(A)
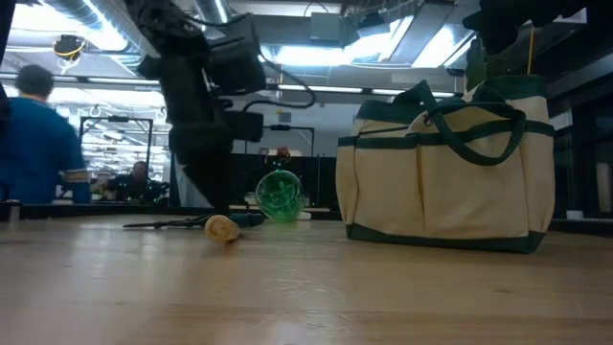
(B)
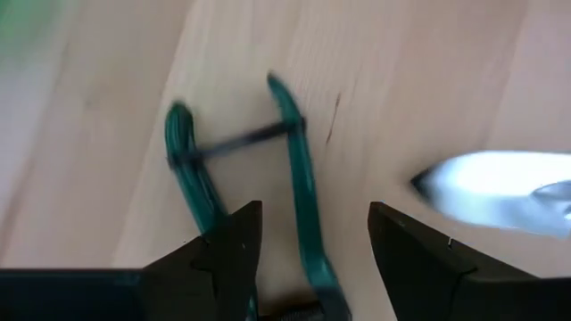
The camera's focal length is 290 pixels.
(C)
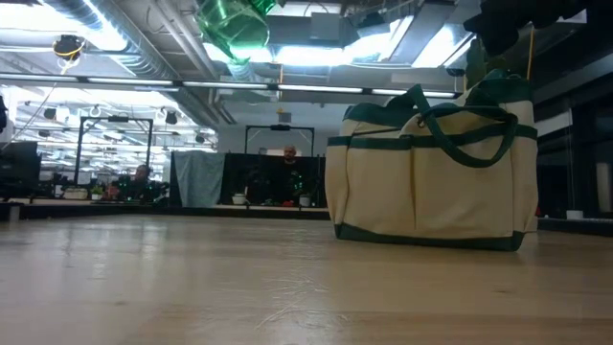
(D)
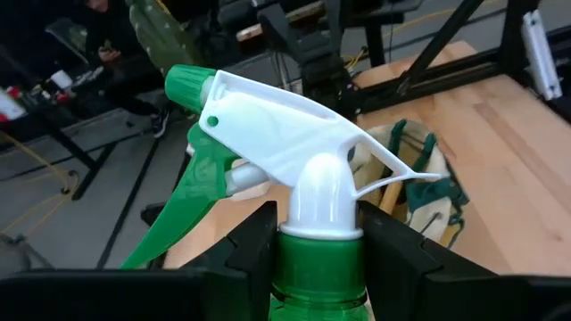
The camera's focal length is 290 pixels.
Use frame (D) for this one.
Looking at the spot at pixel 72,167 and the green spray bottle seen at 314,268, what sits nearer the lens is the green spray bottle seen at 314,268.
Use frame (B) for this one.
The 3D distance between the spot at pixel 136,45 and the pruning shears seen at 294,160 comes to 3.5 inches.
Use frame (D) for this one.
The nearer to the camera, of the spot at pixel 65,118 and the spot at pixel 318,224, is the spot at pixel 318,224.
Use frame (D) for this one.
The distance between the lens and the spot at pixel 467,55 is 24.3 inches.
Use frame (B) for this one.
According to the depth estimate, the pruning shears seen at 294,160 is 4.8 inches from the camera.
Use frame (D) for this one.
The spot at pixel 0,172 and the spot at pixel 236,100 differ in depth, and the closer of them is the spot at pixel 236,100.
